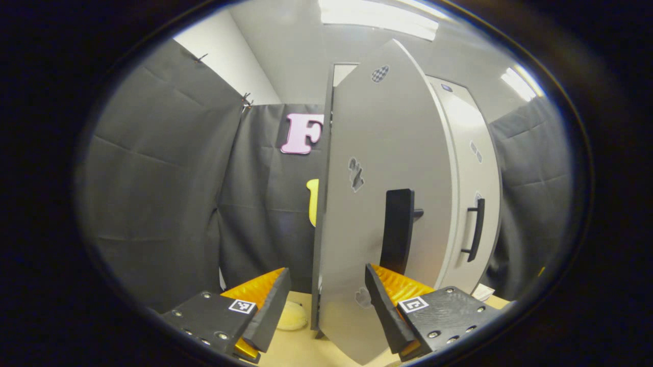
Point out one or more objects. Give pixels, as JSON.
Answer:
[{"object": "light wooden counter", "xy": [295, 349]}]

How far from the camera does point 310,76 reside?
209.7 cm

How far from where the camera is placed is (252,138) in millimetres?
965

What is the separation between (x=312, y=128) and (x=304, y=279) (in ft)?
3.490

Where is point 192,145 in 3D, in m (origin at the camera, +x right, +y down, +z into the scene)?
(-0.711, -0.251, 0.624)

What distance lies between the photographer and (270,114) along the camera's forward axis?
1038 mm

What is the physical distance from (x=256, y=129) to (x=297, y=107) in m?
0.365

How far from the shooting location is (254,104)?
1108 millimetres

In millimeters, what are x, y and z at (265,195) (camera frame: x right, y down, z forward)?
(-338, 57, 864)

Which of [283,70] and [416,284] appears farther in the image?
[283,70]

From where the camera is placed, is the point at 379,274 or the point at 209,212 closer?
the point at 379,274

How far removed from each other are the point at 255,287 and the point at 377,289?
9.3 centimetres

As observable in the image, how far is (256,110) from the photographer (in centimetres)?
103.8

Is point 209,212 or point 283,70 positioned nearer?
point 209,212

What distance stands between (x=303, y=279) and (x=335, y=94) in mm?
995

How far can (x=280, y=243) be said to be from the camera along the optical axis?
31.86 inches

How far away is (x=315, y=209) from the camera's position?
2.746 ft

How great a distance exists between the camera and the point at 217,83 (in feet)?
2.272
